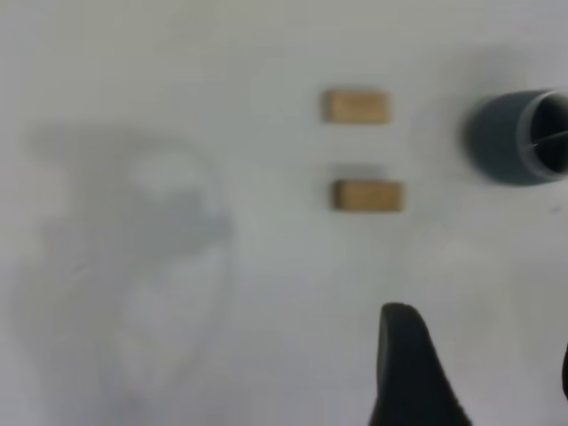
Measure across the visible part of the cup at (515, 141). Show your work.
Actual size ≈ 9.3 cm
Endpoints: (515, 92), (515, 185)
Size in the image = 185 - 92 = 93 px
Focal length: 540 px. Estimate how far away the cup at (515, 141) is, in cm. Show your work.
Depth = focal length · actual size / size in the image = 540 · 9.3 / 93 = 54.0 cm
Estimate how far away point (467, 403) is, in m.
0.569
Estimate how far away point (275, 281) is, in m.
0.528
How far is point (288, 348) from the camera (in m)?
0.533
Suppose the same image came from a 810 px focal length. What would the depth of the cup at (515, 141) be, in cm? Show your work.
Depth = focal length · actual size / size in the image = 810 · 9.3 / 93 = 81.0 cm
